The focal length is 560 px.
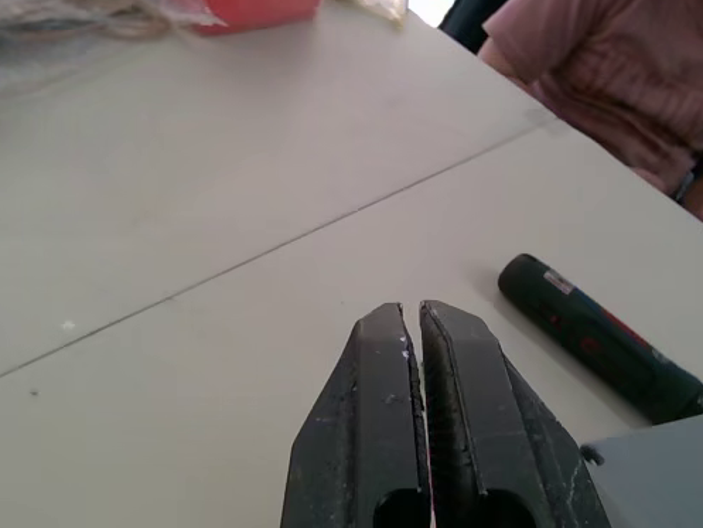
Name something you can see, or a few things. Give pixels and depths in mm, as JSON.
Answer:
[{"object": "pink shirt", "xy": [669, 54], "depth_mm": 811}]

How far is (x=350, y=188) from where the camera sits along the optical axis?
1.305 feet

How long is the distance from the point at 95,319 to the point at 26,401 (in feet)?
0.157

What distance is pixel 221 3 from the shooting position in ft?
1.439

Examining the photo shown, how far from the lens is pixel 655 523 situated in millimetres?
135

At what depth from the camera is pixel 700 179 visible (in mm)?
900

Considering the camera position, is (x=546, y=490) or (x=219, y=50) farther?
(x=219, y=50)

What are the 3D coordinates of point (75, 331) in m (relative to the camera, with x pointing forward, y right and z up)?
(0.244, -0.121, -0.030)

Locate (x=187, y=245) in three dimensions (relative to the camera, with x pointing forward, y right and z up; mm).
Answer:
(304, -89, 10)

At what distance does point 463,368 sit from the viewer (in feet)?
0.241

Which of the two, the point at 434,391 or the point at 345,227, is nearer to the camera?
the point at 434,391

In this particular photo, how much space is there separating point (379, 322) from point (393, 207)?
322mm

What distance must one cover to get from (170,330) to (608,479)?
195 mm

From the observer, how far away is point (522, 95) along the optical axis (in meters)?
0.708

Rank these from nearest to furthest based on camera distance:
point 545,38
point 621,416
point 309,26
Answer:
point 621,416, point 309,26, point 545,38

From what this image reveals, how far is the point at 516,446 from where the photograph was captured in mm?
63

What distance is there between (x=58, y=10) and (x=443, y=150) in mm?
309

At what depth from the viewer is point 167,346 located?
0.255m
